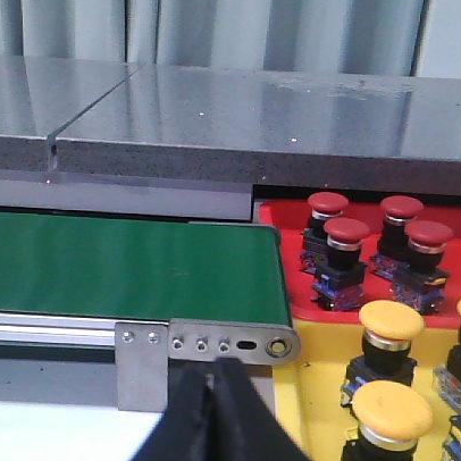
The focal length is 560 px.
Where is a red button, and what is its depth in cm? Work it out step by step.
Position in the image: (343, 229)
Edges: (324, 227), (370, 233)
Apparent size = √((370 - 324)² + (233 - 227)²) = 46 px
True size ≈ 3.7 cm
Depth = focal length · true size / apparent size = 560 · 3.7 / 46 = 45.0 cm
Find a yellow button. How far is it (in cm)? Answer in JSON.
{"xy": [394, 411], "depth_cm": 27.1}
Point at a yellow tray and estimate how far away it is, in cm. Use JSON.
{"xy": [310, 415], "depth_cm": 37.3}
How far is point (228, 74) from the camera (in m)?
1.097
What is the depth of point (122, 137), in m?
0.624
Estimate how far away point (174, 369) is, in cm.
37.0
